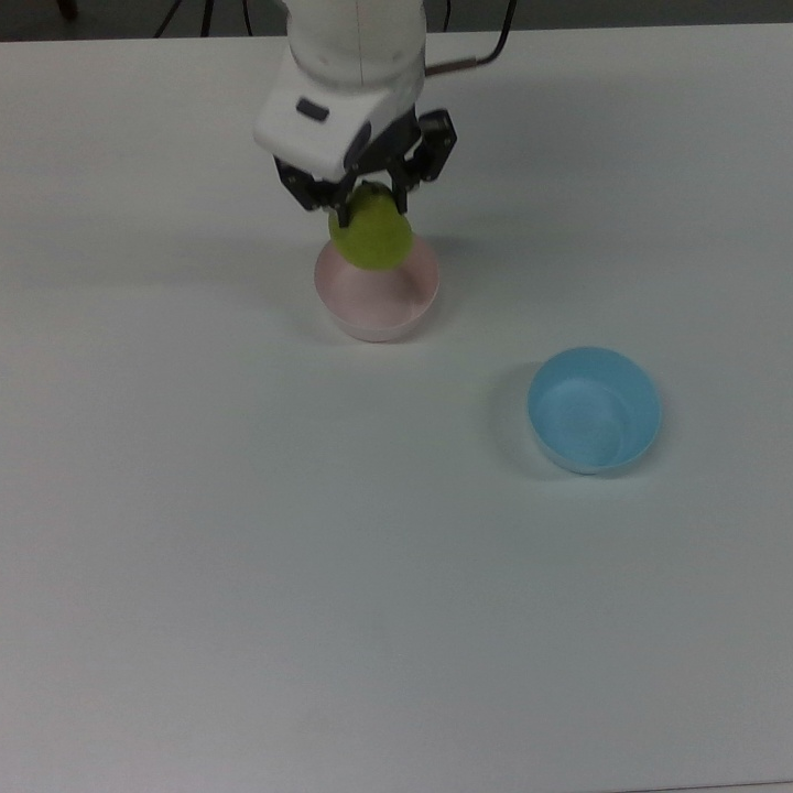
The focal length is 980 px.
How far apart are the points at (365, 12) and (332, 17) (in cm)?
1.9
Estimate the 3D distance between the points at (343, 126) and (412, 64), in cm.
5.9
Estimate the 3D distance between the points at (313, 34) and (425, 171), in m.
0.213
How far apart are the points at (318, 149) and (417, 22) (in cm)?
9.8
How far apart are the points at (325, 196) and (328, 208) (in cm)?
1.9
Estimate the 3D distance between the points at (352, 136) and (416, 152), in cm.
18.3
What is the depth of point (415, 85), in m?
0.644
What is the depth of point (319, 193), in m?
0.781
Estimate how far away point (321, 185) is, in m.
0.785
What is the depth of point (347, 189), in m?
0.766
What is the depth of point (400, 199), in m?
0.816
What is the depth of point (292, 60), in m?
0.623
